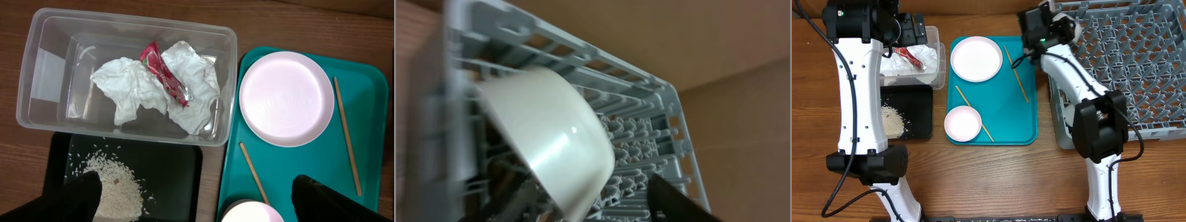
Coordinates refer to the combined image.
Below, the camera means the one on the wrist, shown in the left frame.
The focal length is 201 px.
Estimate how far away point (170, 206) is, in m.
0.386
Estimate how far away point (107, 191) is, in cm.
38.1
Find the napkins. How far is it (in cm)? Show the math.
Position in the image: (133, 93)
Opposite edges: (112, 100), (156, 77)
Apparent size = √((156 − 112)² + (100 − 77)²) = 50 px
True size ≈ 9.6 cm
Depth = focal length × true size ÷ apparent size = 201 × 9.6 ÷ 50 = 38.6 cm
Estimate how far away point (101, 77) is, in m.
0.382
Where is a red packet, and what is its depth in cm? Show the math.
Position in the image: (164, 73)
Opposite edges: (146, 48), (183, 106)
Apparent size = √((183 − 146)² + (106 − 48)²) = 69 px
True size ≈ 12.6 cm
Depth = focal length × true size ÷ apparent size = 201 × 12.6 ÷ 69 = 36.7 cm
